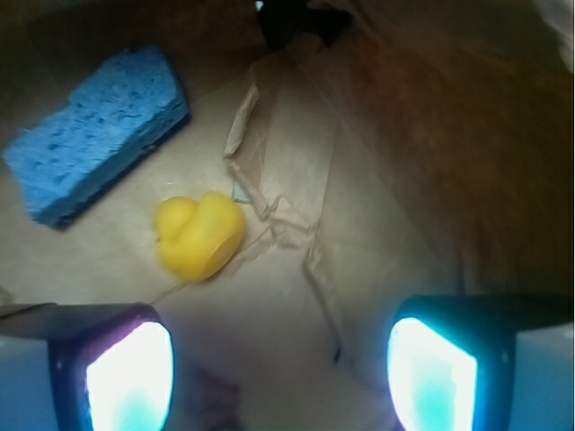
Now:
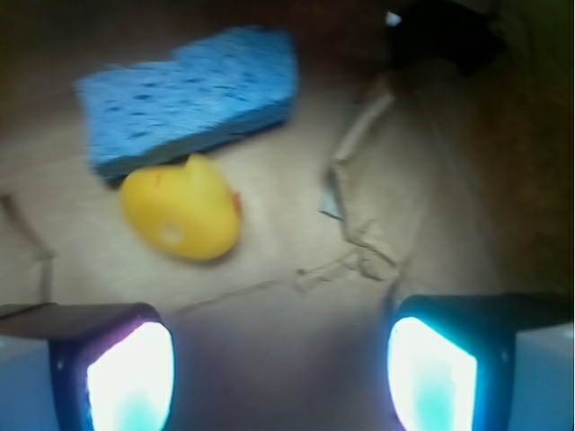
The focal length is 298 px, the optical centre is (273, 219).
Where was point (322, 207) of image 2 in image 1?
[232, 196]
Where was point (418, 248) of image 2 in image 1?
[327, 210]
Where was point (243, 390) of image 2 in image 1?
[198, 365]
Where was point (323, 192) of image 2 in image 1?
[230, 182]
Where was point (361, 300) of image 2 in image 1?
[284, 267]
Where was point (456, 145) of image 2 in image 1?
[346, 107]
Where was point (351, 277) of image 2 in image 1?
[271, 252]
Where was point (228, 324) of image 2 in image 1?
[173, 315]
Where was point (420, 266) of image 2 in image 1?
[333, 225]
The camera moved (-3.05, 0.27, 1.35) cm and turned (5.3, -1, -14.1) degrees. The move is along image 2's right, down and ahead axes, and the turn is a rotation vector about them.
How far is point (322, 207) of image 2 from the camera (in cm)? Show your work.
In image 1: (232, 196)
Lens distortion: small
With the camera's turn undone = (232, 196) rotated by (-5.3, 1, 14.1) degrees = (241, 215)
Shift in x = 241 - 322 = -81 px
Pixels from centre = 241 - 273 = -32 px
Depth = (focal length · move right - pixels from centre · move ahead) / shift = (298 · (-3.05) - (-32) · 1.35) / (-81) = (-908.9 - (-43.2)) / (-81) = -865.7 / (-81) = 10.7 cm
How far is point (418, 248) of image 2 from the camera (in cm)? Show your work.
In image 1: (327, 210)
Lens distortion: small
With the camera's turn undone = (327, 210) rotated by (-5.3, 1, 14.1) degrees = (330, 252)
Shift in x = 330 - 418 = -88 px
Pixels from centre = 330 - 273 = 57 px
Depth = (focal length · move right - pixels from centre · move ahead) / shift = (298 · (-3.05) - 57 · 1.35) / (-88) = (-908.9 - 76.95) / (-88) = -985.85 / (-88) = 11.2 cm
